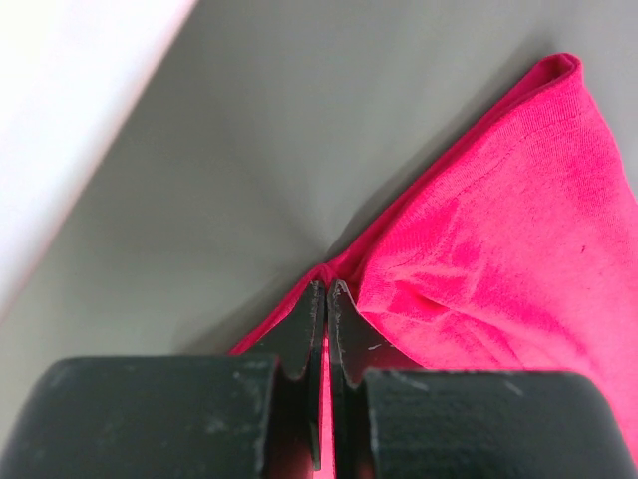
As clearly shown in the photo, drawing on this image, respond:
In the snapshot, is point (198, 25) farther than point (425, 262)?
No

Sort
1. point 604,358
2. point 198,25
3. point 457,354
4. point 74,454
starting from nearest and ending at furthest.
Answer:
point 74,454, point 198,25, point 457,354, point 604,358

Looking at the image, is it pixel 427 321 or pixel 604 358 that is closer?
pixel 427 321

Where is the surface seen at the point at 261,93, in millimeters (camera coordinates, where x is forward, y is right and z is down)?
(115, -18, -43)

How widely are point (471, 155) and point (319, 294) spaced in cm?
7.1

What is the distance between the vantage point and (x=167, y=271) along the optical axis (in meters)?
0.136

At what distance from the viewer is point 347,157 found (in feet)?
0.430

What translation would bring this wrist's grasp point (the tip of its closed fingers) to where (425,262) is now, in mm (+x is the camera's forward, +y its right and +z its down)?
(2, 38, -10)

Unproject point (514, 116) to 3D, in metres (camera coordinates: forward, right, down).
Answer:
(0.133, 0.066, -0.043)

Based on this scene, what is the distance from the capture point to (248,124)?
0.118 meters

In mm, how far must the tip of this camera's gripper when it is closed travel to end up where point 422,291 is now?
41

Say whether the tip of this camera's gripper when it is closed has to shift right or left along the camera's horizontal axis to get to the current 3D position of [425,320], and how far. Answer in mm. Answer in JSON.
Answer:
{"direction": "right", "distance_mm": 43}

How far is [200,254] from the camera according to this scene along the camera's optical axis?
0.136m

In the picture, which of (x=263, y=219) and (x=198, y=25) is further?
(x=263, y=219)

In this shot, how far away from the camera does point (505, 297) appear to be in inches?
6.96

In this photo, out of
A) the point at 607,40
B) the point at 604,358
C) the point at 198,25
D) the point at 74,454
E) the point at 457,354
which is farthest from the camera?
the point at 604,358

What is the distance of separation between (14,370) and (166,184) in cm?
9.3

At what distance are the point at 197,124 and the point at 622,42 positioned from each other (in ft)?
0.483

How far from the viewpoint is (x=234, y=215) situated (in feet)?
0.431

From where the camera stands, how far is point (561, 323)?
0.652 feet

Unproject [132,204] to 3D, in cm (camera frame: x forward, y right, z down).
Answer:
(12.2, -6.0, -1.1)

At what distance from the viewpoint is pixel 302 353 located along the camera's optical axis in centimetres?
8.0

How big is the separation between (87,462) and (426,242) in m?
0.133

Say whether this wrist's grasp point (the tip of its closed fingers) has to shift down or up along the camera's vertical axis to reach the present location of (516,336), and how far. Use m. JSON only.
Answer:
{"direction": "down", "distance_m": 0.028}

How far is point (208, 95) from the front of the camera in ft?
0.367

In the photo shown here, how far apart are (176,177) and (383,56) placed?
7.4 cm

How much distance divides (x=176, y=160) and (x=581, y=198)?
0.520ft
